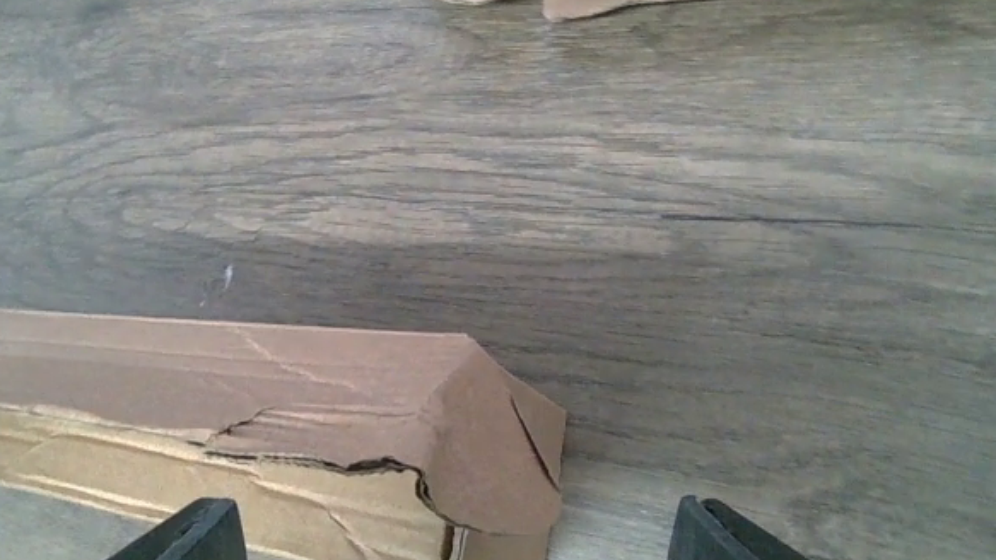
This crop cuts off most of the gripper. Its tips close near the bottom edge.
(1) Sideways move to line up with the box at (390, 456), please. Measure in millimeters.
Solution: left: 12 mm
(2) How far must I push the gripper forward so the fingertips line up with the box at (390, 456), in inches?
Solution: 1.1 in
